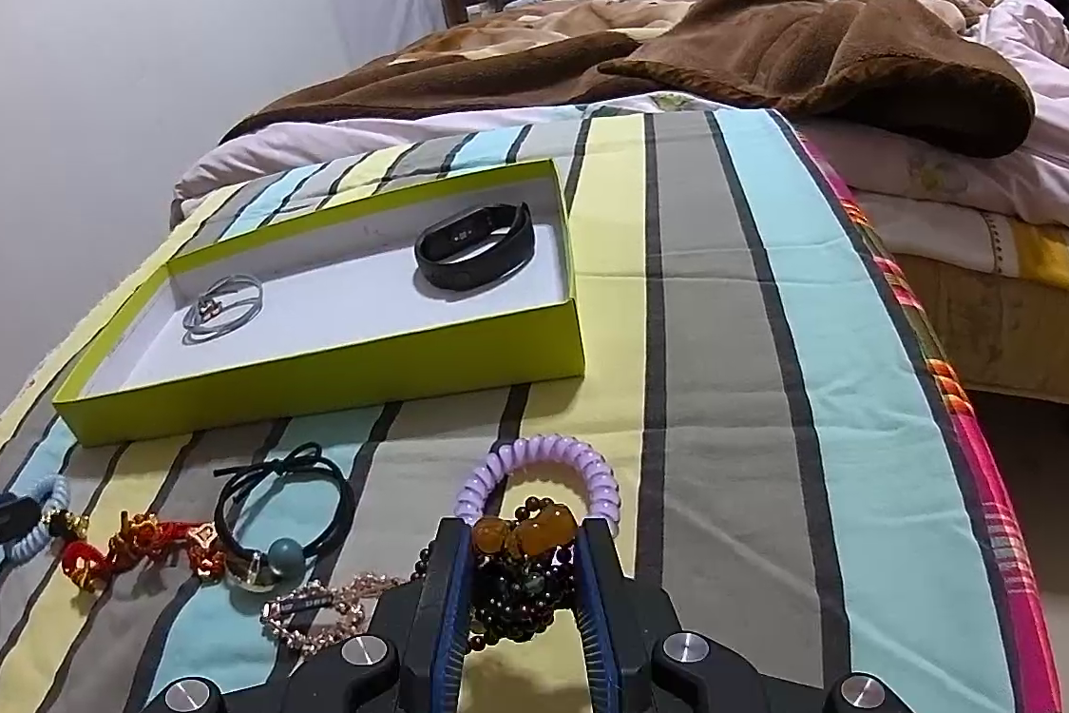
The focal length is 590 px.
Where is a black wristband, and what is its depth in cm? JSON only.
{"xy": [450, 235], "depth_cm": 30.5}
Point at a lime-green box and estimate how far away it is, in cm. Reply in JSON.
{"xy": [350, 325], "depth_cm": 28.2}
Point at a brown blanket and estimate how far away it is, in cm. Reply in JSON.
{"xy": [761, 42], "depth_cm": 57.2}
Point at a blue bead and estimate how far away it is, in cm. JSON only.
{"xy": [286, 557], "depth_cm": 17.4}
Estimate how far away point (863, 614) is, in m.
0.126
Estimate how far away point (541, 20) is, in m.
1.228
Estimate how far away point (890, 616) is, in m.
0.122
